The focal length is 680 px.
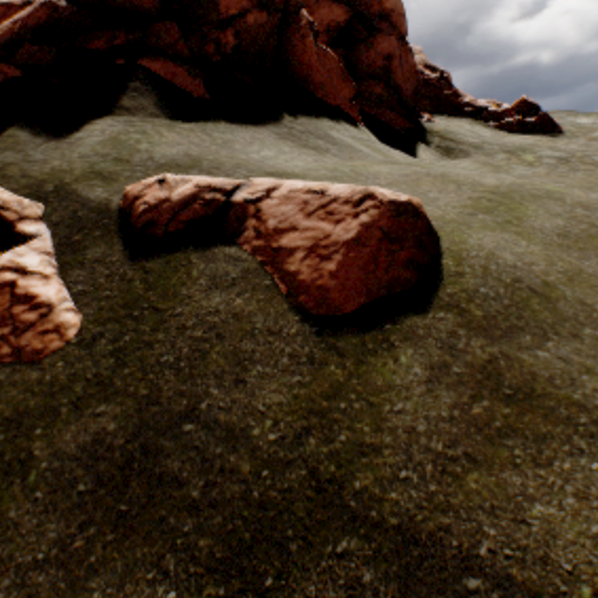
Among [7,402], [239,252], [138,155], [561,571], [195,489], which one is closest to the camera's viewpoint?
[561,571]

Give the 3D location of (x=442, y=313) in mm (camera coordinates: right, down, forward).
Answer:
(1823, 113, 8828)

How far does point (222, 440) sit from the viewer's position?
304 inches

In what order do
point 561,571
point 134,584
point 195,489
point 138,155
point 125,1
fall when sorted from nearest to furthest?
point 561,571, point 134,584, point 195,489, point 138,155, point 125,1

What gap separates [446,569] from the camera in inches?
255

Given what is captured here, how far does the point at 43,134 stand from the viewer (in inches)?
533

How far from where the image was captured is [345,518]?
6.89 m

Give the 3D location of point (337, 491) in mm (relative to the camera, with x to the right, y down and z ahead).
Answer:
(366, 1758, 7089)

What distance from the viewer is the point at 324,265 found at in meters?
9.21

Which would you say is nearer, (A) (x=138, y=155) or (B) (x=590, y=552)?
(B) (x=590, y=552)

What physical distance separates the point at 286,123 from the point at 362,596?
1189 centimetres

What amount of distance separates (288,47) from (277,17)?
0.93m

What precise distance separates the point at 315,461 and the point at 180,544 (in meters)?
1.48

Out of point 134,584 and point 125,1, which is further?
point 125,1

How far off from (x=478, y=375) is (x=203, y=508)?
332cm

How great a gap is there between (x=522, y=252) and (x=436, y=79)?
2295 centimetres

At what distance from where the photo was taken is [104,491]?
7.54 metres

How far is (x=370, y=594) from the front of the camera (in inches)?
253

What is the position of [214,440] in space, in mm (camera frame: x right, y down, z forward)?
(-905, 1419, 7728)

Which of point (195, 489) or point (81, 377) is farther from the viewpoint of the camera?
point (81, 377)

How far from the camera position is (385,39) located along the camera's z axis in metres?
27.0

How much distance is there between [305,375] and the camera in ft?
27.1

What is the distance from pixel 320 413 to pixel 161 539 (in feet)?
6.52
